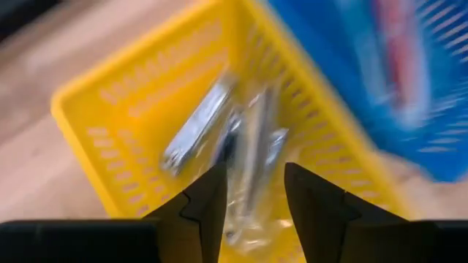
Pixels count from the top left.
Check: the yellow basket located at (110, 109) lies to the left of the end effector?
Yes.
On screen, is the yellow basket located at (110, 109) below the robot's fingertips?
No.
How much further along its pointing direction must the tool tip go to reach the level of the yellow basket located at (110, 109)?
34 millimeters.
